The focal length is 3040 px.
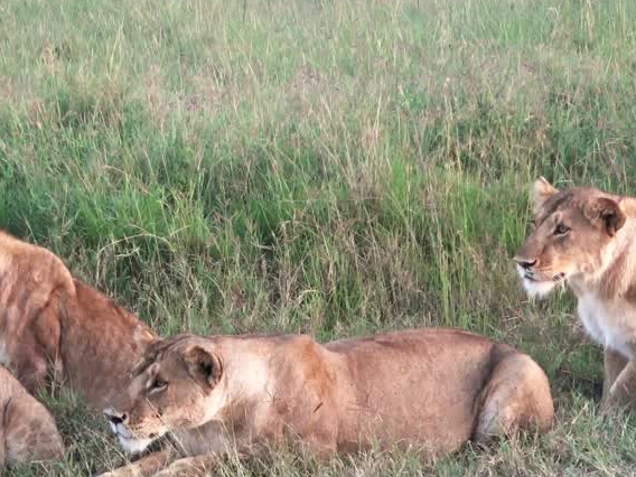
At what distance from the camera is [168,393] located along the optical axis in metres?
11.0

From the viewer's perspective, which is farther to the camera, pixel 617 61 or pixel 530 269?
pixel 617 61

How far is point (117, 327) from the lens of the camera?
13451mm

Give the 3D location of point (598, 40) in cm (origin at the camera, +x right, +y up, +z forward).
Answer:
(191, 135, 2080)

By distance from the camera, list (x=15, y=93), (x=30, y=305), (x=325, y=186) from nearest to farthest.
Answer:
(x=30, y=305) < (x=325, y=186) < (x=15, y=93)

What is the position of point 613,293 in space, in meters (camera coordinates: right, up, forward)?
(1.24, -0.23, 12.82)

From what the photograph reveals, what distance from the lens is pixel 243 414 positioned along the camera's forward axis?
452 inches

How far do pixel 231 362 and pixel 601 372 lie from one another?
2.98 m

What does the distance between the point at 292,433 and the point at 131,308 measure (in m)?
3.96

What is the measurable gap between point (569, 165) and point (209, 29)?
19.3 ft

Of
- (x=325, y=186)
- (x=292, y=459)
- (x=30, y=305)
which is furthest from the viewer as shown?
(x=325, y=186)

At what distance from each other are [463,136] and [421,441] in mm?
5877

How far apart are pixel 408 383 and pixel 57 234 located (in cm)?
413

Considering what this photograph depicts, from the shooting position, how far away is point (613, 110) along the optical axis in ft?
58.2

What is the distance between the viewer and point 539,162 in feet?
56.3

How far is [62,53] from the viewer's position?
21.5 meters

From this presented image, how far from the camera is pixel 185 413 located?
36.1ft

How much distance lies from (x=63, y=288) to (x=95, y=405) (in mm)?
785

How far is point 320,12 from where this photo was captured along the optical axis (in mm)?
23941

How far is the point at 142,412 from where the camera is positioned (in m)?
10.9

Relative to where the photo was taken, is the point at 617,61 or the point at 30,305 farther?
the point at 617,61

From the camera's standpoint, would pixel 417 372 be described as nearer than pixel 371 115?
Yes

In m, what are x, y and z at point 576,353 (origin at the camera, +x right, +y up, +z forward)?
(1.20, -0.53, 14.13)
